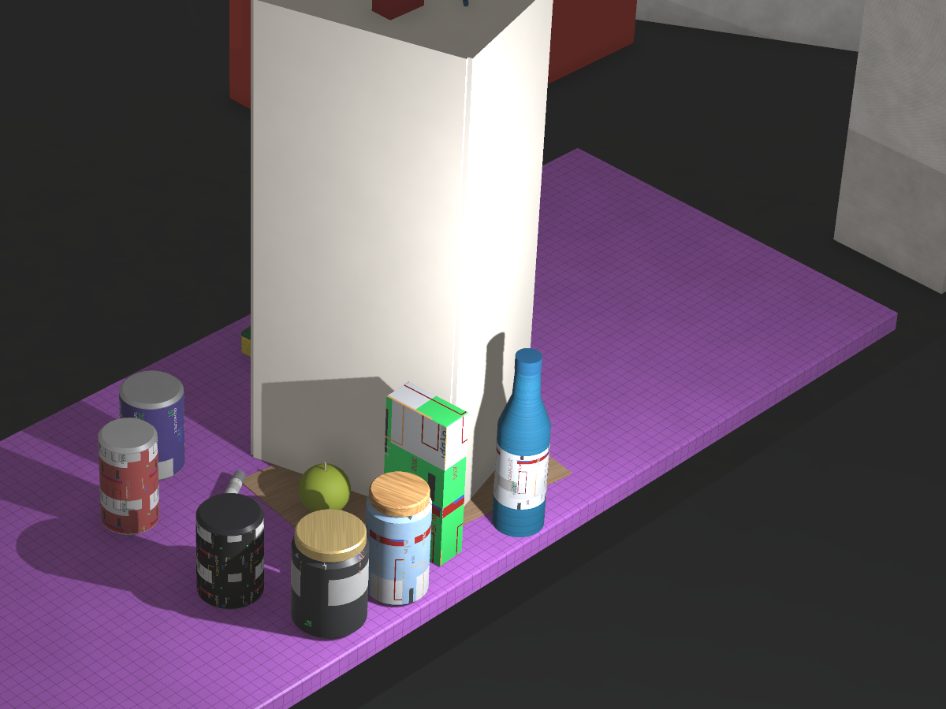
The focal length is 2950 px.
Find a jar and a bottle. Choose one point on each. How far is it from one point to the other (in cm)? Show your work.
Jar: at (329, 573), depth ≈ 314.1 cm
Bottle: at (522, 452), depth ≈ 329.3 cm
Gap in the image plane ≈ 24.2 cm
Depth gap = 329.3 − 314.1 = 15.2 cm
Distance = √(gap in the image plane² + depth gap²) = √(24.2² + 15.2²) = 28.6 cm
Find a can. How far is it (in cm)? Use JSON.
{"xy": [160, 412], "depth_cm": 336.1}
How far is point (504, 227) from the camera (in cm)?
325.7
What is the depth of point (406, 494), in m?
3.190
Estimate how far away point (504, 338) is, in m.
3.360
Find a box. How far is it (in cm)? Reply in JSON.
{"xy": [431, 456], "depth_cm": 323.6}
